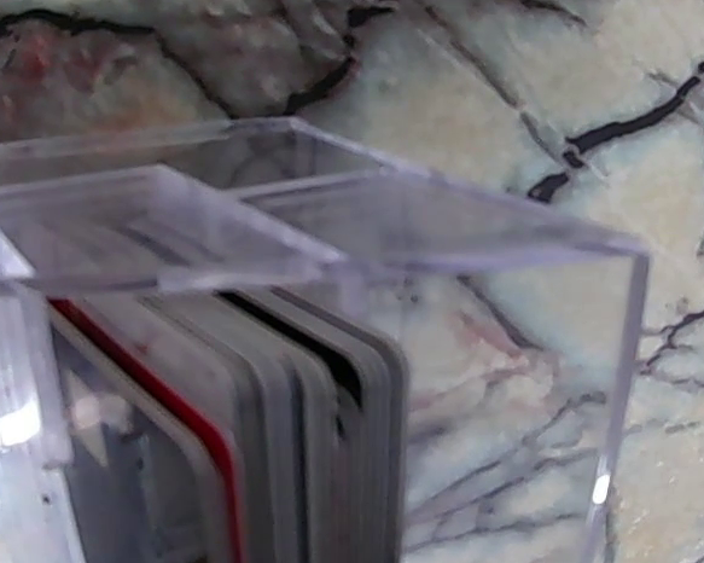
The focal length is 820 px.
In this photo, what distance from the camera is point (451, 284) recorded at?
157 mm

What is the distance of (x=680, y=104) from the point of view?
0.531 ft

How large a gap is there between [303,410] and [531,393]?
0.355ft

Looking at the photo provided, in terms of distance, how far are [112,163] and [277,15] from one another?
0.036m

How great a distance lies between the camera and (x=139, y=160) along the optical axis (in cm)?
12.9

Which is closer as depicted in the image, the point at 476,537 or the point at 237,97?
the point at 237,97

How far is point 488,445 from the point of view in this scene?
0.178 m

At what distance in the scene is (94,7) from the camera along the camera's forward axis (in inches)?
4.60

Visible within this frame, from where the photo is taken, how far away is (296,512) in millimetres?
81

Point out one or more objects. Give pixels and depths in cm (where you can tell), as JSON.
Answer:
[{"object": "grey credit cards", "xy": [316, 419], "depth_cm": 7.9}, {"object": "small clear plastic box", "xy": [510, 274]}]

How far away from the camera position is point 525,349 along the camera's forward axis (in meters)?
0.171

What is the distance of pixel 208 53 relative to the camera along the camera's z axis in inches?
4.96

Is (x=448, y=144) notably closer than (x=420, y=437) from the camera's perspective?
Yes

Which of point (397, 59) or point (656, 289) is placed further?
point (656, 289)

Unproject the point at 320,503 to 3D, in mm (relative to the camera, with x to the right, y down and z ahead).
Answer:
(-3, 23, 82)

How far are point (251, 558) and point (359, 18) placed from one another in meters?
0.090

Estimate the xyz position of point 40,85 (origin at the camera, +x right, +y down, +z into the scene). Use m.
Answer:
(-0.049, -0.030, 0.119)

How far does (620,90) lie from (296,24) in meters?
0.069
